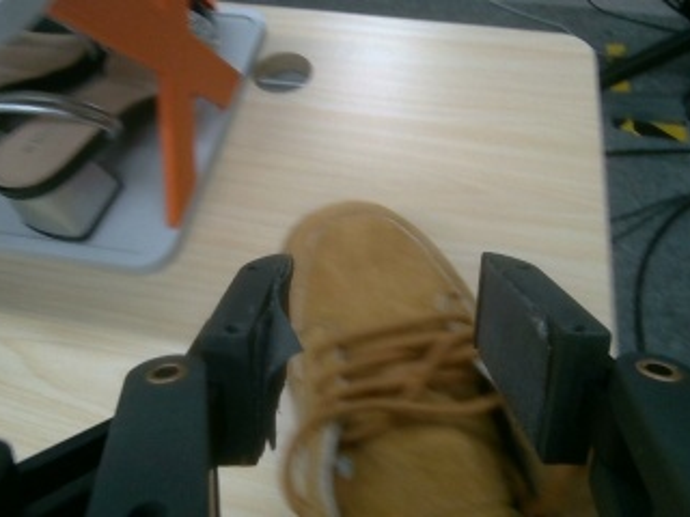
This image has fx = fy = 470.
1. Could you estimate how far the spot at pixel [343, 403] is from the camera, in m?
The distance between the lens and the spot at pixel [343, 403] is 0.165 metres.
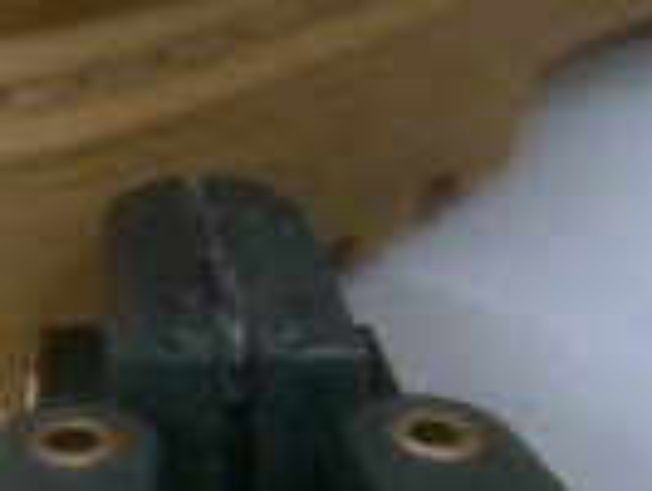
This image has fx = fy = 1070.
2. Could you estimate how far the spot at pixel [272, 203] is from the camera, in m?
The distance between the lens and the spot at pixel [272, 203] is 0.099 metres.
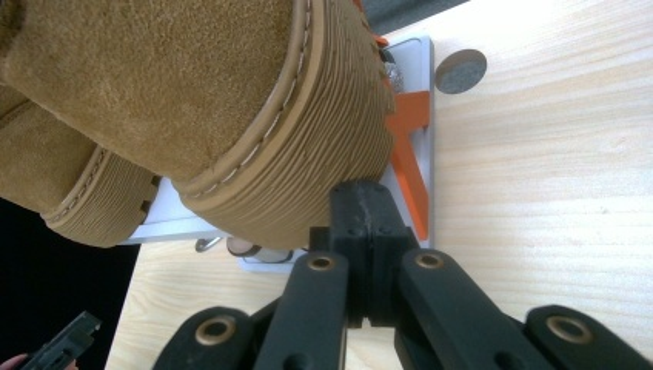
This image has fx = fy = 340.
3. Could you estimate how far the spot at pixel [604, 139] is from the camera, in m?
The distance between the lens and the spot at pixel [604, 139] is 0.230 metres.
